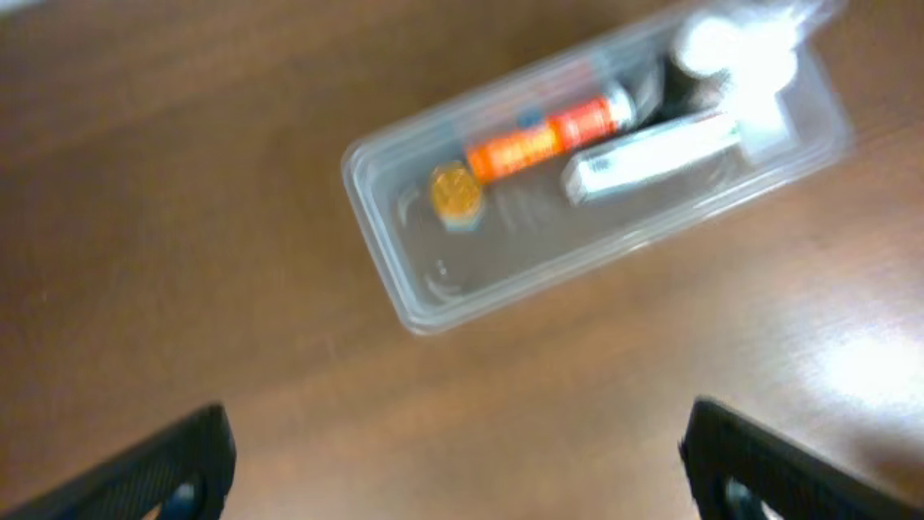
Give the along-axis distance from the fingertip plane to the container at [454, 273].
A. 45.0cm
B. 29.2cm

B

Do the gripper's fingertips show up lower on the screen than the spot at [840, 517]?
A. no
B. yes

A

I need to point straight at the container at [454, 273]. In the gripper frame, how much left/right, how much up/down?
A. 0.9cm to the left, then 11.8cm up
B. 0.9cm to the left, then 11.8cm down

B

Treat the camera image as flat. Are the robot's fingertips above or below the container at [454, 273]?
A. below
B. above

A

